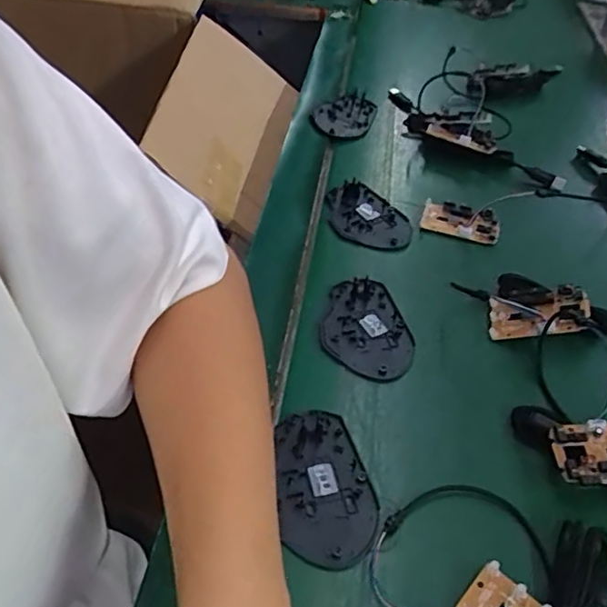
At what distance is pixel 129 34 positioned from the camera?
0.862 metres

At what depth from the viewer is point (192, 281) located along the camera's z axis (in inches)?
13.22

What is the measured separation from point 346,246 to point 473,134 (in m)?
0.251

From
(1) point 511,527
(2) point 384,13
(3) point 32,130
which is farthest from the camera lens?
(2) point 384,13

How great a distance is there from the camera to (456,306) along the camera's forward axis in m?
0.523

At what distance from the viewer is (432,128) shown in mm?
726

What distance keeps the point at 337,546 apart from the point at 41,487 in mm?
180

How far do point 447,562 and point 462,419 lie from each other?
0.385 feet

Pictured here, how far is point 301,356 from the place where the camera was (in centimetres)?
48.6

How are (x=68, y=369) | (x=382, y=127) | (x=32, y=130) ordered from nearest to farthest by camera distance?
(x=32, y=130)
(x=68, y=369)
(x=382, y=127)

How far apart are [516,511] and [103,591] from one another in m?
0.308

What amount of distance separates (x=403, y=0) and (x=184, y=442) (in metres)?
1.088

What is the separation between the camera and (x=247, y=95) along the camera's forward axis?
0.824 meters

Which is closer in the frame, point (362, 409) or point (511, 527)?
point (511, 527)

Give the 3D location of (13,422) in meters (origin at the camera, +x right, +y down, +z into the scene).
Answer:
(-0.121, 0.050, 0.254)

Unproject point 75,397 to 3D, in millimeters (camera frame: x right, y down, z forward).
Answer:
(-116, 48, 310)

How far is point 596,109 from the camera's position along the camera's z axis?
863 mm

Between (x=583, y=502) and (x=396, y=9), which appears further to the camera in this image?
(x=396, y=9)

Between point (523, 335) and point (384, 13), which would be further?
point (384, 13)

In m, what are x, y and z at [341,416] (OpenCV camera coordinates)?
(0.028, 0.084, 0.438)

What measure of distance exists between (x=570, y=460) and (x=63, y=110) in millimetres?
369

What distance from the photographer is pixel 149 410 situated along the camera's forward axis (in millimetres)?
327

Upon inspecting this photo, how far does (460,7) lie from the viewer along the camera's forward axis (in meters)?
1.125
